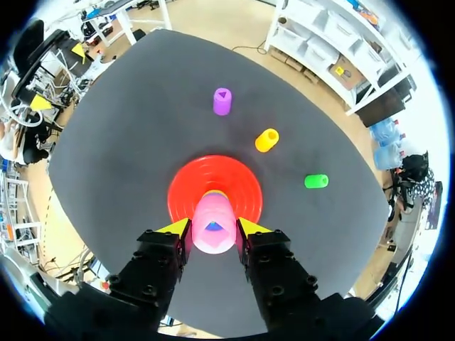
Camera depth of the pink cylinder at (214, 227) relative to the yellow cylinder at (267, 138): closer.
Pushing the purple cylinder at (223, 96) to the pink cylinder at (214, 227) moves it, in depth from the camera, closer
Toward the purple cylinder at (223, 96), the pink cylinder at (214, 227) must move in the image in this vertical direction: up.
